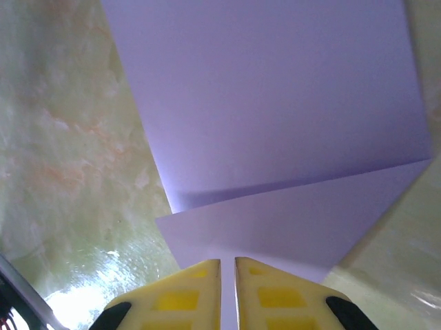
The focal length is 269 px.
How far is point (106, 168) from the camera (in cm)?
16.5
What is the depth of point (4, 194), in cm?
27.1
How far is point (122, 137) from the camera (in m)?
0.151
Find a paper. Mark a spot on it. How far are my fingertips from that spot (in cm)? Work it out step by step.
Where the fingertips would meet: pixel (227, 270), depth ≈ 9.3 cm
Paper: pixel (276, 103), depth ≈ 9.9 cm
Ahead = object depth − fingertip depth = 9.9 − 9.3 = 0.6 cm
Right of the fingertips ≈ 1.8 cm
Down from the fingertips ≈ -5.9 cm
Total distance = √(ahead² + right² + down²) = √(0.6² + 1.8² + (-5.9)²) = 6.2 cm
